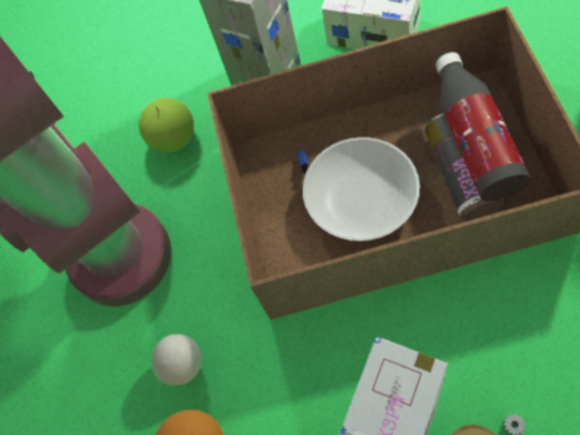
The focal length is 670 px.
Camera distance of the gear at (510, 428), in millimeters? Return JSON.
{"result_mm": 703}
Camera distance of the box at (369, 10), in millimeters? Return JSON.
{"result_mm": 887}
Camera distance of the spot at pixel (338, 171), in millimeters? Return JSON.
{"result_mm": 865}
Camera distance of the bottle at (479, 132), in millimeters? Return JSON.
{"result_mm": 747}
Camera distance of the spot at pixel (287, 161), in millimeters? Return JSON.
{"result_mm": 893}
